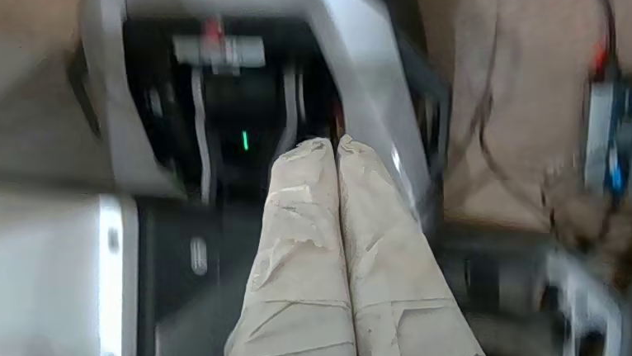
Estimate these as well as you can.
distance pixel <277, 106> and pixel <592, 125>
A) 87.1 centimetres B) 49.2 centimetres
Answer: B
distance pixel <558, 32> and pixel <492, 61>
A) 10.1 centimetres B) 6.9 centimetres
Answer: A
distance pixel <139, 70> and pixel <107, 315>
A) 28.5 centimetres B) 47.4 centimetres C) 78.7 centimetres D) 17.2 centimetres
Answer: B
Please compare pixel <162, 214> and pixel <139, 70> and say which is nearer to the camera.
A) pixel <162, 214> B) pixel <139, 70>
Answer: A
